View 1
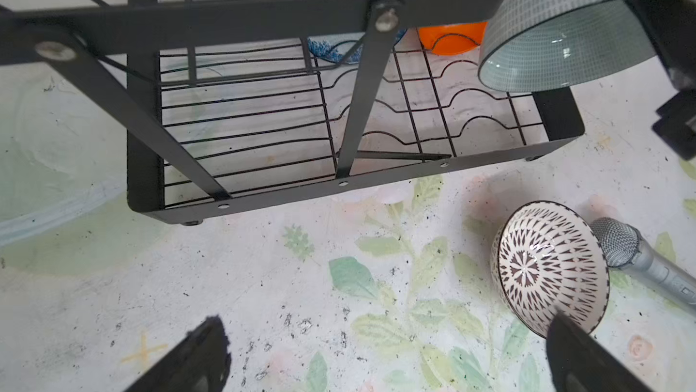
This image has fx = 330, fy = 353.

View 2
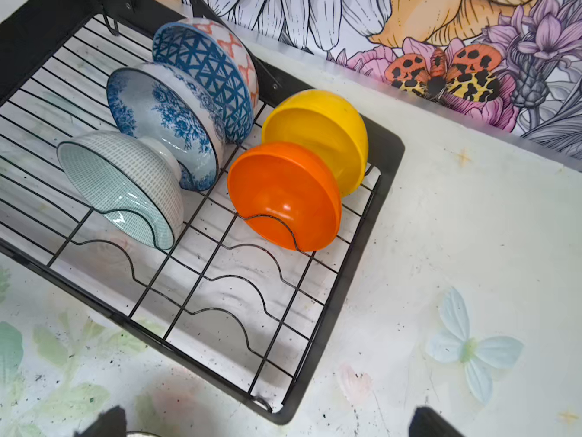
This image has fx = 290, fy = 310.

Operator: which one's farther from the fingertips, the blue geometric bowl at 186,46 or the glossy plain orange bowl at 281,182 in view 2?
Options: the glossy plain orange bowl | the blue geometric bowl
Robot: the blue geometric bowl
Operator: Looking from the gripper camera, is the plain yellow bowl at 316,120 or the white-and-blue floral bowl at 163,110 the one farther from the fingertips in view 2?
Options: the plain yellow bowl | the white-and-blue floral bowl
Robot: the white-and-blue floral bowl
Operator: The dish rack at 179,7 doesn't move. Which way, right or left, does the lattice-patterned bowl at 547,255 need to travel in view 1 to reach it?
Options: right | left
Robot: left
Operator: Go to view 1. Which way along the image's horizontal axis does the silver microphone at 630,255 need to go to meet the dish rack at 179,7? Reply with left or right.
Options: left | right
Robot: left
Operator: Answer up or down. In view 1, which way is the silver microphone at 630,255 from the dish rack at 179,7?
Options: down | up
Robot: down
